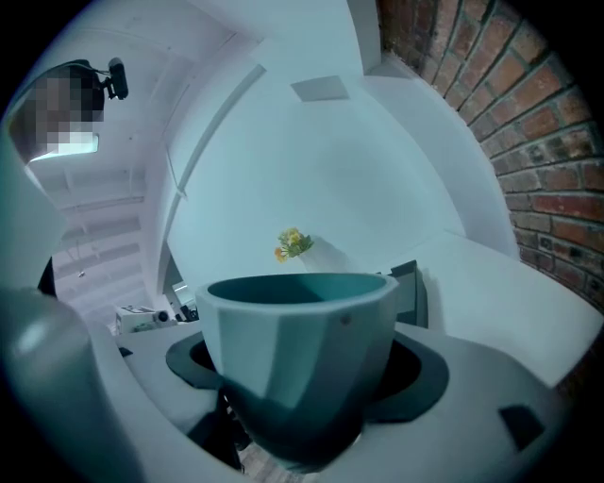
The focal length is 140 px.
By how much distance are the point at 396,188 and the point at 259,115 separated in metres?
0.820

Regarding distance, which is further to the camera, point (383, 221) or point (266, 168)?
point (266, 168)

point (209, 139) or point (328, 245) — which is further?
point (209, 139)

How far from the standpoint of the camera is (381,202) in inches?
20.35

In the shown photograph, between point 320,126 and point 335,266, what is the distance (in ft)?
2.142

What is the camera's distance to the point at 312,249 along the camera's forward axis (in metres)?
0.676

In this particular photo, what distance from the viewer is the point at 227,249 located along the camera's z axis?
0.960m

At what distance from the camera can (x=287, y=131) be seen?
0.598 m

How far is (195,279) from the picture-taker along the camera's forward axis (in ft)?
4.430

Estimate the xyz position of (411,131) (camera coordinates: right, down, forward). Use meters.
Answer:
(0.325, -0.335, 0.298)

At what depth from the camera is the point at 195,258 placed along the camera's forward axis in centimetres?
122.8

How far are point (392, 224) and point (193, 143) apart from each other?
4.877 feet

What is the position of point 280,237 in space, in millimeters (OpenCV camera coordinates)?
(-90, -24, 587)

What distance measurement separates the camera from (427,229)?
45.7cm

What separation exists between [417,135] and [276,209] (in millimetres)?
660

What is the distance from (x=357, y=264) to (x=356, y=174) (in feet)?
1.287

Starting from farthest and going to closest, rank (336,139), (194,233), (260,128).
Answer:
(194,233) > (260,128) > (336,139)

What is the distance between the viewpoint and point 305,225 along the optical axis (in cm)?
67.6

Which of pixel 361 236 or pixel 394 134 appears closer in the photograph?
pixel 394 134

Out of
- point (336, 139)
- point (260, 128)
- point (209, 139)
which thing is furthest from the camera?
point (209, 139)

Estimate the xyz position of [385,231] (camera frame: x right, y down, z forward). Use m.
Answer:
(0.342, -0.048, 0.536)

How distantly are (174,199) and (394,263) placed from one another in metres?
1.879

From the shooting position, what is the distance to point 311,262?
66.9cm
